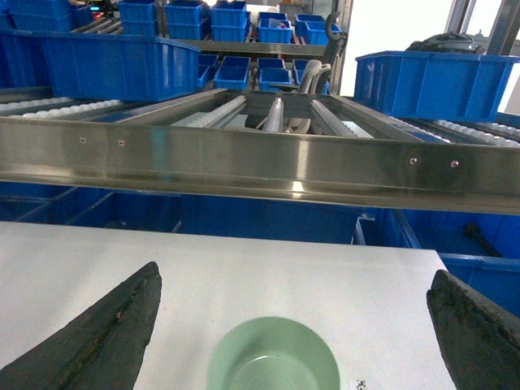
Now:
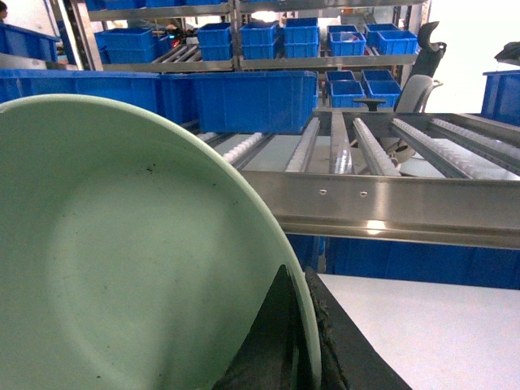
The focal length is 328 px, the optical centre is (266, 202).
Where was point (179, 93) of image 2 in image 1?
[27, 53]
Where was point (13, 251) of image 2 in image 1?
out of view
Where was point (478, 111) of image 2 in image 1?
[352, 95]
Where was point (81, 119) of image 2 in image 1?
out of view
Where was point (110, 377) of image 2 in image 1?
out of view
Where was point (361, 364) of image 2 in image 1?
on the gripper
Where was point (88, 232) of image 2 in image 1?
out of view
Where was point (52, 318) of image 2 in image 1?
out of view
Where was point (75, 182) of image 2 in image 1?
out of view
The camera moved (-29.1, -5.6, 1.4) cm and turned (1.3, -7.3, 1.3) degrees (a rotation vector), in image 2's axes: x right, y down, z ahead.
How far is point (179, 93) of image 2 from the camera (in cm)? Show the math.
In image 1: (27, 53)
Lens distortion: small
Corrected for the turn = (27, 53) rotated by (-1.3, 7.3, -1.3) degrees = (85, 78)
Shift in x = 85 − 179 = -94 px
Pixels from centre = 85 − 266 = -181 px
Depth = (focal length × move right − pixels from centre × move ahead) ÷ shift = (328 × (-29.1) − (-181) × 1.4) ÷ (-94) = (-9544.8 − (-253.4)) ÷ (-94) = -9291.4 ÷ (-94) = 98.8 cm
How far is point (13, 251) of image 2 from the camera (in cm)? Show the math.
In image 1: out of view, so can't triangulate
Estimated depth ≈ 11.9 cm
